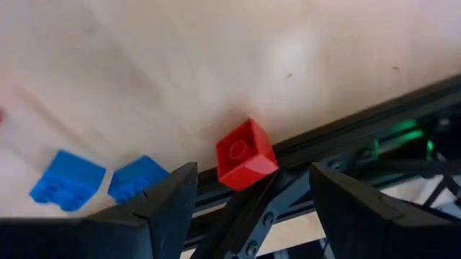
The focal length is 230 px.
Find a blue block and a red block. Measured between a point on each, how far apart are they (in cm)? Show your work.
Blue block: at (66, 187), depth ≈ 14.4 cm
Red block: at (247, 160), depth ≈ 13.1 cm
Gap across the image ≈ 11.3 cm
Depth gap = 14.4 - 13.1 = 1.3 cm
Straight-line distance = sqrt(gap across the image^2 + depth gap^2) = sqrt(11.3^2 + 1.3^2) = 11.4 cm
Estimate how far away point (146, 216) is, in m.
0.060
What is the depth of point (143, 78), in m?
0.123
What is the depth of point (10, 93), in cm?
12.2
